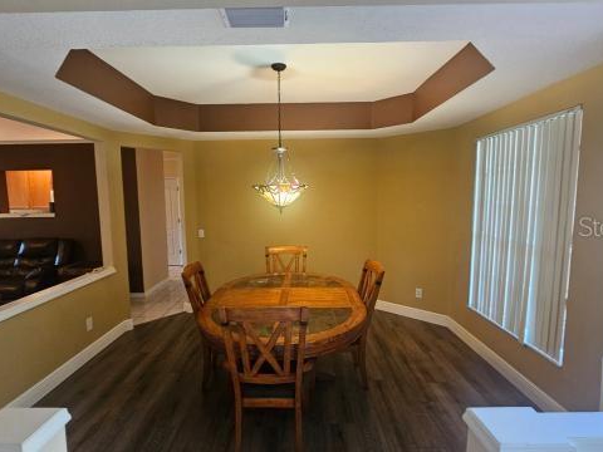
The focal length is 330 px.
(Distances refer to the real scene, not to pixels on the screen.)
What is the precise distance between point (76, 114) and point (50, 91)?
67 cm

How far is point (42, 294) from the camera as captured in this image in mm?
2658

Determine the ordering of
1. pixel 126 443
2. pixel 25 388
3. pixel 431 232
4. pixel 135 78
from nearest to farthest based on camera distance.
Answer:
pixel 126 443
pixel 25 388
pixel 135 78
pixel 431 232

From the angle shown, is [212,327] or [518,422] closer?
[518,422]

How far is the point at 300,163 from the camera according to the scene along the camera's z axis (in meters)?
4.32

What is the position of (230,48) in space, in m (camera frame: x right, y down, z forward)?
(-0.50, -1.26, 2.31)

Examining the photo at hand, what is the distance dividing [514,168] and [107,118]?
11.9 ft

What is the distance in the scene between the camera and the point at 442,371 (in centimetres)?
292

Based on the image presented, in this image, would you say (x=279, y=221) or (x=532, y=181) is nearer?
(x=532, y=181)

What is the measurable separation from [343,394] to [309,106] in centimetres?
301

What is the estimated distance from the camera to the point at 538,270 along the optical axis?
252 cm

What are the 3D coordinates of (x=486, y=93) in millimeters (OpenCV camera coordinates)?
(1401, -1003, 2512)

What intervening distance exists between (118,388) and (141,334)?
1111 mm

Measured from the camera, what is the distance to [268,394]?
196 centimetres

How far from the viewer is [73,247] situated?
4715 mm

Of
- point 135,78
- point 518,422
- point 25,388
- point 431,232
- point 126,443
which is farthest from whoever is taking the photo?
point 431,232

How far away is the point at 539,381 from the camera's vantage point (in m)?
2.46

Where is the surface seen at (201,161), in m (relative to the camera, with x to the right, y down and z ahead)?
(-1.33, -0.86, 4.31)

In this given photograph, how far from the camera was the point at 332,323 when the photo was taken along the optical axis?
223cm

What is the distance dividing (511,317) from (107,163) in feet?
13.6

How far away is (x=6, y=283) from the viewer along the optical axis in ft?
13.0

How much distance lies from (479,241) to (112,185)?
3870mm

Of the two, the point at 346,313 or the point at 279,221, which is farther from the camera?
the point at 279,221
